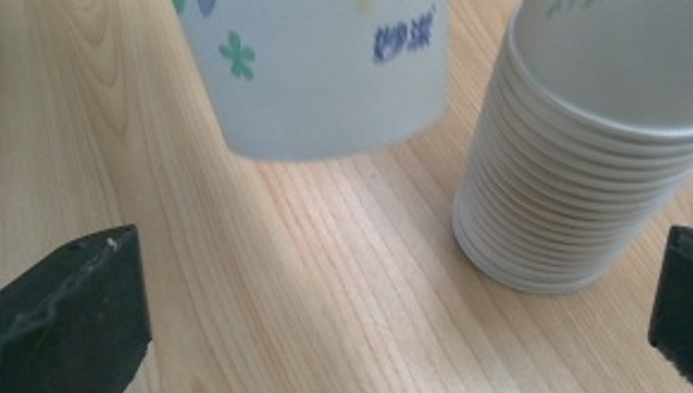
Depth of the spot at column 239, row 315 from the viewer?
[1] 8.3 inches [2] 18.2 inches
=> [1]
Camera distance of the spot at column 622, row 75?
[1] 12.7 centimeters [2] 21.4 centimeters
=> [1]
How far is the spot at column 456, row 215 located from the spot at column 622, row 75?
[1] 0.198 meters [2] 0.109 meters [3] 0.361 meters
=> [2]
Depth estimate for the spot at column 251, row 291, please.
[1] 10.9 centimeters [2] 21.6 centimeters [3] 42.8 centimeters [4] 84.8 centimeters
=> [2]
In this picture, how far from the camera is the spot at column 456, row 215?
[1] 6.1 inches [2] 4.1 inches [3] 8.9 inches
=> [3]
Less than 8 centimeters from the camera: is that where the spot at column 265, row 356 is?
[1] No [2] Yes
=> [1]
